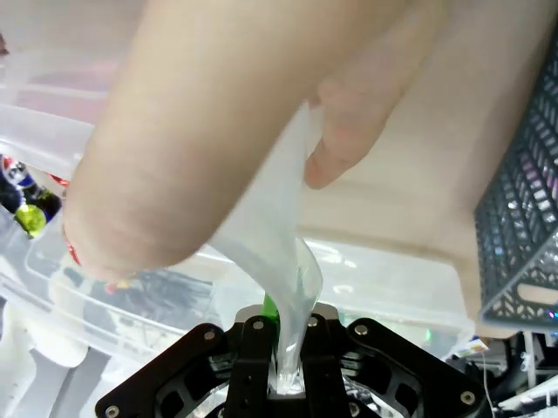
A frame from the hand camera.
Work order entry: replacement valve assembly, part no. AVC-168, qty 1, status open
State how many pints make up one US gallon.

There are eight pints in one US gallon.

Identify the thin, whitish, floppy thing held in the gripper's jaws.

a translucent plastic bag or sheet

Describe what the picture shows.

A person's hand and arm reach toward a translucent, flimsy sheet or bag held by a black gripper, with clear plastic bins and a grey perforated basket around a pale surface.

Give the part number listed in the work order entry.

AVC-168

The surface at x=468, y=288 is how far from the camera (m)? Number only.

0.409

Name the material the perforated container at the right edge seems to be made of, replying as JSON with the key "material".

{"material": "plastic"}

